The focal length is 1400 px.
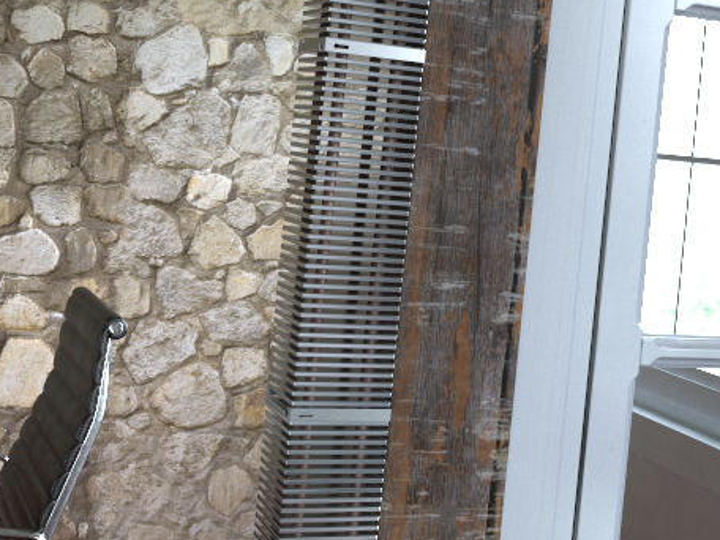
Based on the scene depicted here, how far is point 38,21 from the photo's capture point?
4285 millimetres

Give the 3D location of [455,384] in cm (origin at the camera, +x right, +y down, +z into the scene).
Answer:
(11, 13, 160)

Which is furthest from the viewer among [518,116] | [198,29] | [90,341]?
[198,29]

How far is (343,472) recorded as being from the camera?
5.10 feet

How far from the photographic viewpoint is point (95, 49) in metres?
4.35

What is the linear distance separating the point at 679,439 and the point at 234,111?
9.74ft

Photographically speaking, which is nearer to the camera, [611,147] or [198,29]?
[611,147]

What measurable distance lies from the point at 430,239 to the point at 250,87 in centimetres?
301

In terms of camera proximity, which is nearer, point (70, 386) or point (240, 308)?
point (70, 386)

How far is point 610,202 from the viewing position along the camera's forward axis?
1.64 metres

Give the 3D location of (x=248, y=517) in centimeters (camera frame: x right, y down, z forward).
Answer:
(-35, 80, 468)

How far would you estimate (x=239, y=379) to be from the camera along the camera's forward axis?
4616 millimetres

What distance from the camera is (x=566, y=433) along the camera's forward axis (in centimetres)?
166

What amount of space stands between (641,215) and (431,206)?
10.8 inches

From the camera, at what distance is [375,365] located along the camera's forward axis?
1.55 meters

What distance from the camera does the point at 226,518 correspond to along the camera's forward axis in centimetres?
466

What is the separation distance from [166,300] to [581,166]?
302 centimetres

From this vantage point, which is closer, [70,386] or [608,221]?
[608,221]

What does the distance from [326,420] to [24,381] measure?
9.95 ft

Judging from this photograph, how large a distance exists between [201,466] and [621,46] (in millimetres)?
3225

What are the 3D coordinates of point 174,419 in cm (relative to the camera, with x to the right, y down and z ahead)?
(-58, 47, 457)

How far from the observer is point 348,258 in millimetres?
1526

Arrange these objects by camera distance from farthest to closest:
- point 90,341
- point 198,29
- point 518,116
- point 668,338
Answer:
point 198,29
point 90,341
point 668,338
point 518,116
